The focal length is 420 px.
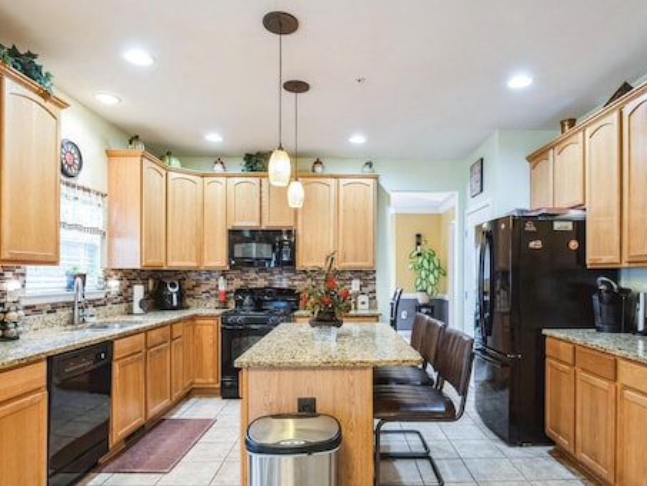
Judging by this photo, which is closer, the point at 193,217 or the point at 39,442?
the point at 39,442

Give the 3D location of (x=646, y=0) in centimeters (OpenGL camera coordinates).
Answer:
(159, 119, -201)

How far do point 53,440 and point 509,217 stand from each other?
10.3 feet

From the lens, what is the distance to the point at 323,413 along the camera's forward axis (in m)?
1.92

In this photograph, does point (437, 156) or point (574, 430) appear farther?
point (437, 156)

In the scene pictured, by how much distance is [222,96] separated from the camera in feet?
11.0

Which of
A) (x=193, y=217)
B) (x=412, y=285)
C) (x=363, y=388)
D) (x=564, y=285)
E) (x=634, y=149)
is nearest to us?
(x=363, y=388)

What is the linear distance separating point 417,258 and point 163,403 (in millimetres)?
5630

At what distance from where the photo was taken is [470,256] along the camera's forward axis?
14.9 ft

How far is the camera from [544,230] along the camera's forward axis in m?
2.93

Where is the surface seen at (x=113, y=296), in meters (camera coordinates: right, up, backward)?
(-1.95, -0.51, -4.04)

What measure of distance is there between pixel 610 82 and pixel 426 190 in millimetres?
2302

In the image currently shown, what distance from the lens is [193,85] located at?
3156 millimetres

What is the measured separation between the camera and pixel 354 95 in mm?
3230

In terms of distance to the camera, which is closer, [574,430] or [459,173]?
[574,430]

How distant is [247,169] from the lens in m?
4.80

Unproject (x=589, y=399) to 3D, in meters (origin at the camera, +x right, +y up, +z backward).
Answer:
(1.60, -0.94, -2.35)

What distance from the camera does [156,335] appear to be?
3.57 m

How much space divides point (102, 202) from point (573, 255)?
3.97m

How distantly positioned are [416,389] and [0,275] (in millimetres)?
2677

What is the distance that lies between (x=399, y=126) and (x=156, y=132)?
7.79ft

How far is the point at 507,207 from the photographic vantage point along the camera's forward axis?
382cm

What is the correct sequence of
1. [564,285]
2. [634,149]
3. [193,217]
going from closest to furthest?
1. [634,149]
2. [564,285]
3. [193,217]
